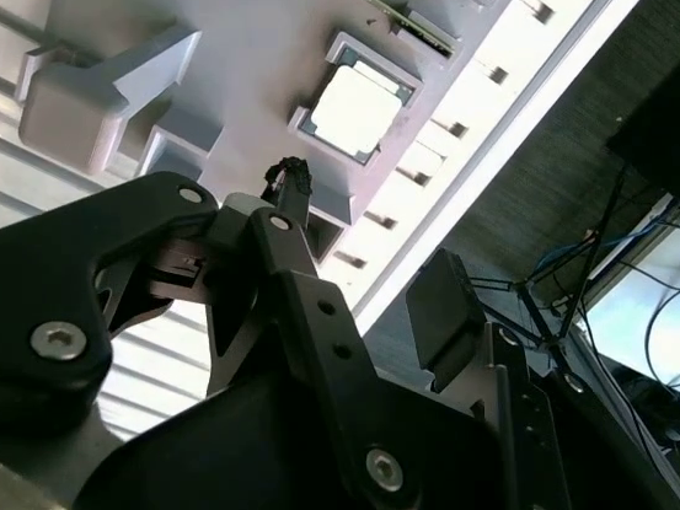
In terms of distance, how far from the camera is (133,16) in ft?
0.89

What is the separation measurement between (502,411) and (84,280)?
7.6 centimetres

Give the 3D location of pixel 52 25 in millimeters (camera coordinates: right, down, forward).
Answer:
(-163, -131, 273)

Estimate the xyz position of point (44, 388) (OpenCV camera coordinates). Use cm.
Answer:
(-3.7, 1.7, 6.0)

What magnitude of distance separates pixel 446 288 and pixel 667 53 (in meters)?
1.25

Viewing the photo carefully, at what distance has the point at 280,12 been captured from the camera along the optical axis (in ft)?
0.89

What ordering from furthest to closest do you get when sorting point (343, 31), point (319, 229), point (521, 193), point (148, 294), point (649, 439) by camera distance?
point (521, 193)
point (649, 439)
point (319, 229)
point (343, 31)
point (148, 294)

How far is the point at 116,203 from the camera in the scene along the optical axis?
9.6 centimetres

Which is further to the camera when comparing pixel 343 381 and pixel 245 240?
pixel 245 240

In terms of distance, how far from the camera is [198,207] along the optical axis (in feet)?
0.36

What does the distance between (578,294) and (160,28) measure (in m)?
1.08

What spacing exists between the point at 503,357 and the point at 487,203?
4.040 feet

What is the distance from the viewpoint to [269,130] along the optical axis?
0.31 meters

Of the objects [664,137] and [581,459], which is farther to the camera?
[664,137]

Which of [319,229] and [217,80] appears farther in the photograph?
[319,229]

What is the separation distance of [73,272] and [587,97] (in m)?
1.28

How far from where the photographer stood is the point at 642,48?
107.6cm

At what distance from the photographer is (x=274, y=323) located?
0.09m

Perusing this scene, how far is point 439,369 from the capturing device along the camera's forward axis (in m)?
0.13

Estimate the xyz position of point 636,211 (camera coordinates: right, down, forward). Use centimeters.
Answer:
(76.8, -11.1, 126.0)

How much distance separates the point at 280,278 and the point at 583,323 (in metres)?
1.42

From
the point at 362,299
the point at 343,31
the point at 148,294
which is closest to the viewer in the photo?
the point at 148,294

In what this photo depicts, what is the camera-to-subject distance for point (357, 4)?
0.27 meters
